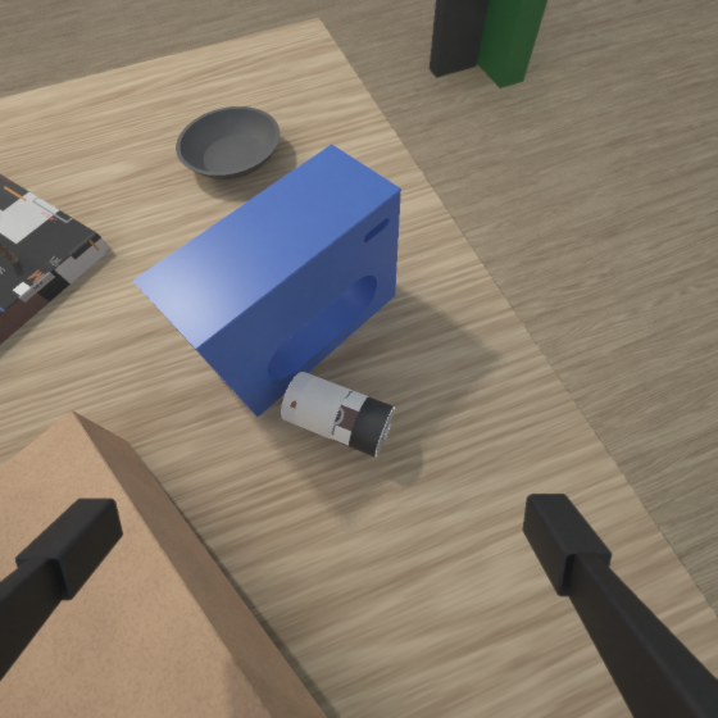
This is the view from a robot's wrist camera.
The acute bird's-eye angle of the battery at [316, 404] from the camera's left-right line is 23 deg.
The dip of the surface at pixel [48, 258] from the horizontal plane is 0 deg.
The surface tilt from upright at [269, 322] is 0 deg.
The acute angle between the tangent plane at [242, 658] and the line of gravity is 0 deg.
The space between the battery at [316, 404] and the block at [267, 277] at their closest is 0.5 cm.
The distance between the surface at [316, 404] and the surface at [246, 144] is 22.9 cm.
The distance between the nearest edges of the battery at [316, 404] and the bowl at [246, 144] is 15.8 cm.
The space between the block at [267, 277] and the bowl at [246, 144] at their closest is 9.1 cm.
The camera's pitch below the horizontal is 64 deg.
